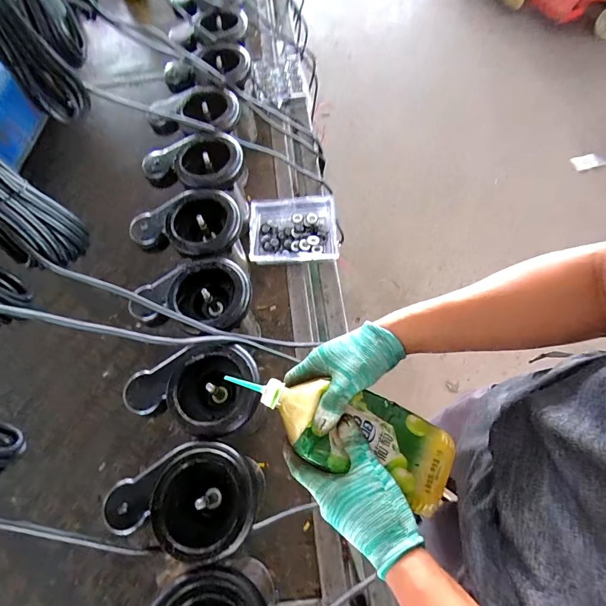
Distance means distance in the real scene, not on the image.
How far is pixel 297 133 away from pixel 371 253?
3.101ft

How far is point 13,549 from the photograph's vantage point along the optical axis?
1.800ft

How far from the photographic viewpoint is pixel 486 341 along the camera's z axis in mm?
400

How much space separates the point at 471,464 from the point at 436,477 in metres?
0.142

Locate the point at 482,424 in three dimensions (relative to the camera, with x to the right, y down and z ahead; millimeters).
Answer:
(251, 170, 504)

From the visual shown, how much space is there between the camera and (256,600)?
14.59 inches

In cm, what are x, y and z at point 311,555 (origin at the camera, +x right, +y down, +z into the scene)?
(1.3, 37.2, 52.9)

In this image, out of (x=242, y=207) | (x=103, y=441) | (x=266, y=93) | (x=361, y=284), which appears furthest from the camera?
(x=361, y=284)

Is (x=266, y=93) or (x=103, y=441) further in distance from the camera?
(x=266, y=93)

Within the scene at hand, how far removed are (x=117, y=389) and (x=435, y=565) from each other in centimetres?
55.1

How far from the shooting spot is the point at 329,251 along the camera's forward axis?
2.320 feet

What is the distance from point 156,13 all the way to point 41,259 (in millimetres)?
1089

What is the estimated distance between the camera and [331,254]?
26.95 inches

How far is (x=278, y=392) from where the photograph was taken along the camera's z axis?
1.350ft

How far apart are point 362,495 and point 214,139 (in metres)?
0.573

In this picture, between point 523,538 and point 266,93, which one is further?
point 266,93

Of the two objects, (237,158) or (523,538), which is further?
(237,158)

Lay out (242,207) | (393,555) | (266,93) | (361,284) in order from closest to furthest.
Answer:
(393,555)
(242,207)
(266,93)
(361,284)

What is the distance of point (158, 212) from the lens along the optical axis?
567 mm

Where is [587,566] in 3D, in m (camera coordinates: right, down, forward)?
(0.207, 0.192, 0.262)

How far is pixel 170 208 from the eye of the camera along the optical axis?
56.3cm

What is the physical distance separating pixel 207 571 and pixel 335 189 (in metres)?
1.619

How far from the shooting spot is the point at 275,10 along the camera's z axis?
42.57 inches
